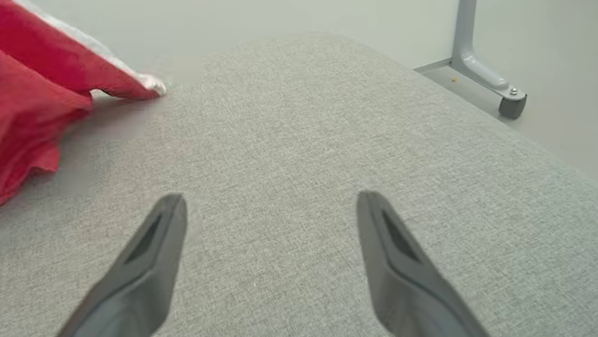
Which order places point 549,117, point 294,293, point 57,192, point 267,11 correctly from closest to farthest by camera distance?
1. point 294,293
2. point 57,192
3. point 267,11
4. point 549,117

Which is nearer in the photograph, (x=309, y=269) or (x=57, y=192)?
(x=309, y=269)

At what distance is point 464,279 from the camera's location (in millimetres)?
228

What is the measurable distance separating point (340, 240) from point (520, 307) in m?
0.093

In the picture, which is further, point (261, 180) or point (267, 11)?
point (267, 11)

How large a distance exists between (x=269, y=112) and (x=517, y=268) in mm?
208

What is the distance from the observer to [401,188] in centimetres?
28.0

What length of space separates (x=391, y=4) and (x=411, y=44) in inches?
4.72

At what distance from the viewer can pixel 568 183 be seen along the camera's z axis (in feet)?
0.938

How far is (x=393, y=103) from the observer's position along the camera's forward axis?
1.194 ft

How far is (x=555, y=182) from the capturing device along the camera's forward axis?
0.939 ft

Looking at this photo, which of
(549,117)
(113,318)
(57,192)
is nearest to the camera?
(113,318)

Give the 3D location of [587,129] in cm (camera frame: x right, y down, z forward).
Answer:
(61.4, -8.4, 96.7)

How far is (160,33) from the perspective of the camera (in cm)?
67.7

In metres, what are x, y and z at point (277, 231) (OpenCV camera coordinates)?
(-0.013, 0.037, 0.252)

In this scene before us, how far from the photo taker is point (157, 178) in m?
0.292

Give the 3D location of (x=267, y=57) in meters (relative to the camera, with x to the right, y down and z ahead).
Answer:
(-0.034, -0.115, 0.445)

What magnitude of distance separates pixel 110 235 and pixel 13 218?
0.076 m

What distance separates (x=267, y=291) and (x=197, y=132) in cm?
15.9

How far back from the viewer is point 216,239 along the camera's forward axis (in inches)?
9.78

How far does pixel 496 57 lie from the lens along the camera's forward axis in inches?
48.78

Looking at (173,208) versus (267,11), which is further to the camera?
(267,11)

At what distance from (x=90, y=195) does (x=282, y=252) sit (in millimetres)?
143
